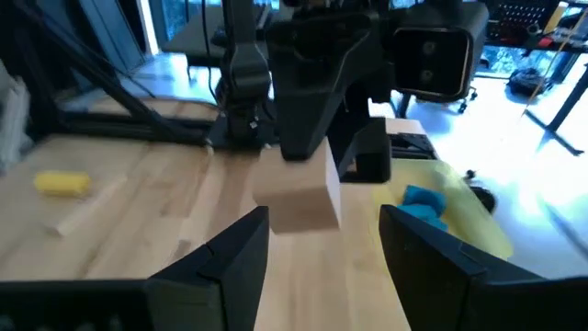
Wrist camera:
Query: How far sideways must you move the gripper to be aligned with the tan cube block (centimeters)? Positive means right.
Result: -1.1
Query: How far does the TCP still need to travel forward to reach the level of the tan cube block (centimeters)?
Result: 1.2
